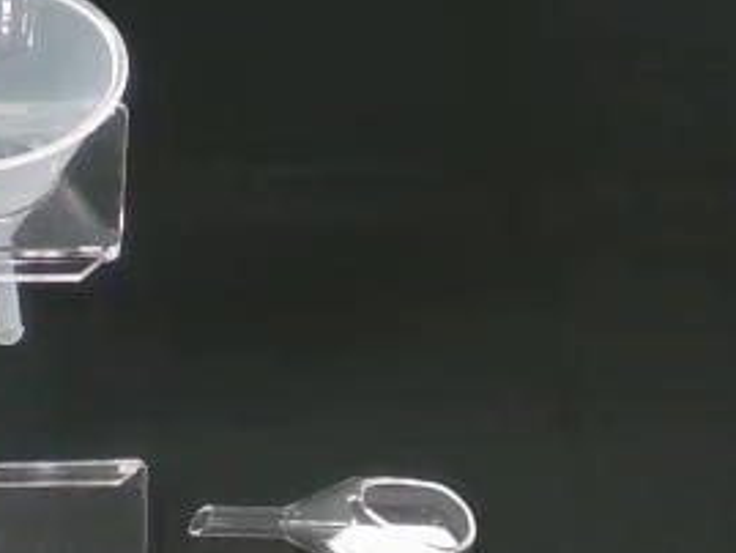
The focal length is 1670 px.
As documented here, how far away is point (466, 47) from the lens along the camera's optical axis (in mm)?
891

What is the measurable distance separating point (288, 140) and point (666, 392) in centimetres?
23.0

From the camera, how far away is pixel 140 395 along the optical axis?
684 mm

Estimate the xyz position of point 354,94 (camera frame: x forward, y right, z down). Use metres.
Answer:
(0.853, -0.007, -0.093)

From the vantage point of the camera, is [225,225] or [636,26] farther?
[636,26]

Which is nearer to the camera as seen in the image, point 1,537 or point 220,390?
point 1,537

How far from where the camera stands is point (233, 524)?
63.4 cm

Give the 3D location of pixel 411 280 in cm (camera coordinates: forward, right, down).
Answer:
(74.8, 2.0, 0.2)

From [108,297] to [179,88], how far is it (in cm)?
16.1

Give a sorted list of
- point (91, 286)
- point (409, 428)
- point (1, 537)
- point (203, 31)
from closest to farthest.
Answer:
point (1, 537)
point (409, 428)
point (91, 286)
point (203, 31)

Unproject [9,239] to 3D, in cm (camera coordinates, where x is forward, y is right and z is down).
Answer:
(47.5, -10.3, -1.1)

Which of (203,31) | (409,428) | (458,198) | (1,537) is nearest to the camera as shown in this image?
(1,537)

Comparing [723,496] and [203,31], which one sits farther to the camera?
[203,31]

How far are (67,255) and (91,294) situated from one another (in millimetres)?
257

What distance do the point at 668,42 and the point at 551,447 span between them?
1.021 ft

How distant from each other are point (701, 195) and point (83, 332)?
30.3cm

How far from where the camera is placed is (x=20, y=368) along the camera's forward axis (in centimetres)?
69.2

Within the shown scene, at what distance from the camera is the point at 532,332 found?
72.7cm

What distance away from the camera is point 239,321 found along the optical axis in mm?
721

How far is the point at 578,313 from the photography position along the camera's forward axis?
0.738 m

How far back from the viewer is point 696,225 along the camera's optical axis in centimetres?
78.8

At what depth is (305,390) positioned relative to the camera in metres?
0.693

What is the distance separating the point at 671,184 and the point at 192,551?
31.8 cm
